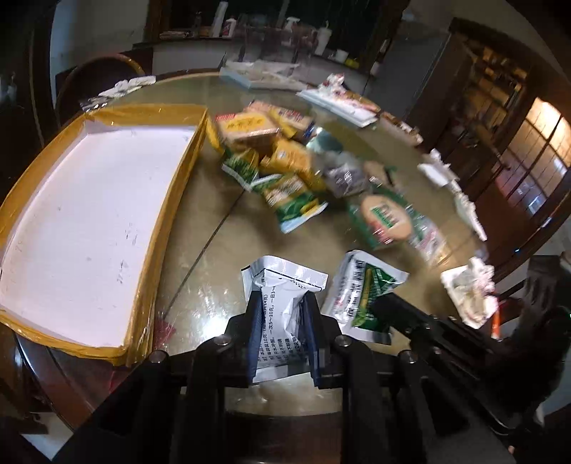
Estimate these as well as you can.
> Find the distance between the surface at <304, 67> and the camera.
126.1 cm.
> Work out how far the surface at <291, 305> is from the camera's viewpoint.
11.6 cm.
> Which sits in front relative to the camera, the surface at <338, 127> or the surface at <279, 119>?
The surface at <279, 119>.
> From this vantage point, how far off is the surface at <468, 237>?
39.8 cm.
